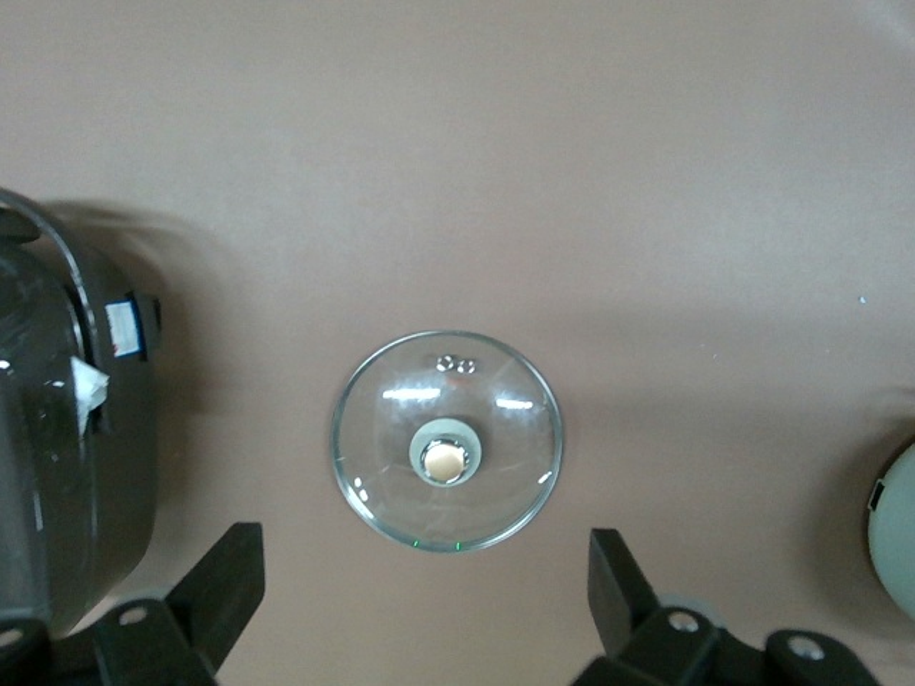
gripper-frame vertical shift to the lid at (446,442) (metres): 0.06 down
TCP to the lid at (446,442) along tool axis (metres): 0.36
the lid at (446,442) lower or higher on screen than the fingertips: higher
